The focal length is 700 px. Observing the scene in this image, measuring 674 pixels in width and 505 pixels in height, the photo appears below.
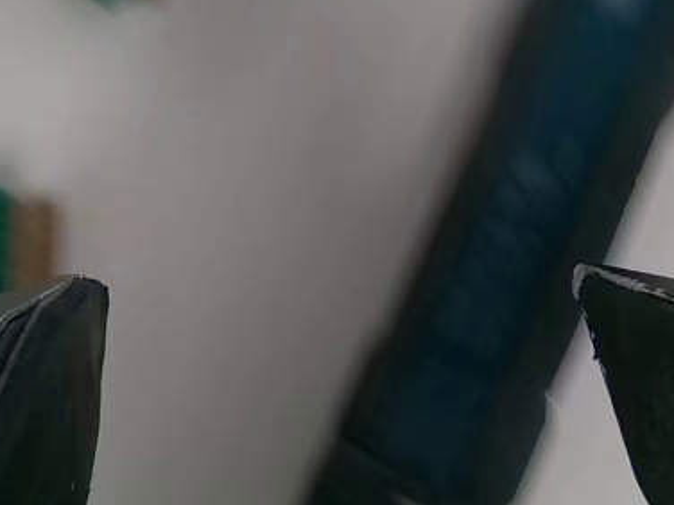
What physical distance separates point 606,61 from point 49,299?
0.114 meters

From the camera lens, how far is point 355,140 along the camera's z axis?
6.79 inches

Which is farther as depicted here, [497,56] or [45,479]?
[497,56]

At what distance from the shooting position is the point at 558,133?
0.141m

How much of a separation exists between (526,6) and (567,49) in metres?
0.018

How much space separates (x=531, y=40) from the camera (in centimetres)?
14.8

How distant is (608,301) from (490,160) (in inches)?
2.21

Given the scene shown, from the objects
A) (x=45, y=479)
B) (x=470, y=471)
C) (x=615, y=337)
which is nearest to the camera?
(x=45, y=479)

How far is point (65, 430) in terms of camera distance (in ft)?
0.251

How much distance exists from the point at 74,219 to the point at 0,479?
4.87 inches

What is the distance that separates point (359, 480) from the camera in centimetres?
14.1

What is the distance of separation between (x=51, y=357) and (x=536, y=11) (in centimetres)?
12.2

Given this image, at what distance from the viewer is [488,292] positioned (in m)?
0.139

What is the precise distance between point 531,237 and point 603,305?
42 millimetres

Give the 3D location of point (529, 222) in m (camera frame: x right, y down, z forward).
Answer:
(0.037, -0.006, 0.139)

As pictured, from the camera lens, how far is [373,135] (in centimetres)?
17.2

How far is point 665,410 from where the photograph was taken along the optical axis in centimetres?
8.2

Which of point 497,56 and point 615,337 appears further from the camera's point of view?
point 497,56

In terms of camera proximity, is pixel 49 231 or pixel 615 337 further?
pixel 49 231

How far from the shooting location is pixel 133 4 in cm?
17.8

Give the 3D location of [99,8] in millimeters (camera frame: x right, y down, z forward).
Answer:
(-62, -63, 178)

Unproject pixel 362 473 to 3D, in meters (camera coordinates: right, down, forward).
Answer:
(0.005, 0.044, 0.141)

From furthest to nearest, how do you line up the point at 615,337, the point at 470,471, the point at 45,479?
the point at 470,471 → the point at 615,337 → the point at 45,479
